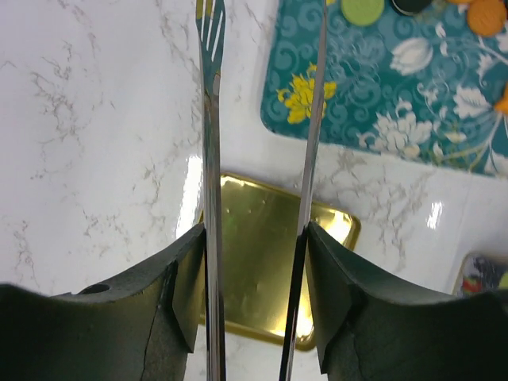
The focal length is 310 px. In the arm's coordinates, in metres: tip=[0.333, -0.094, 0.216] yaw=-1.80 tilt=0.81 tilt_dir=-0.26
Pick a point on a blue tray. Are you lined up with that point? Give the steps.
Blue tray: at (415, 83)
Going straight down, the gripper lands at: (250, 196)
Gap right in the image ≈ 0.181 m
Gap up in the image ≈ 0.122 m
Image right, in the arm's axes = (cos(yaw), sin(yaw)) = (cos(-1.80), sin(-1.80)) = (-0.227, -0.974)
Image up, in the arm's axes = (-sin(yaw), cos(yaw)) = (0.974, -0.227)
Move = gap right × image right + gap up × image up = 0.181 × (-0.227, -0.974) + 0.122 × (0.974, -0.227) = (0.078, -0.204) m
Goal = tip + move = (0.333, -0.094) + (0.078, -0.204) = (0.411, -0.298) m
Length of the move = √(0.078² + (-0.204)²) = 0.218 m
Lined up (within 0.02 m)? 0.218 ≥ 0.02, so no
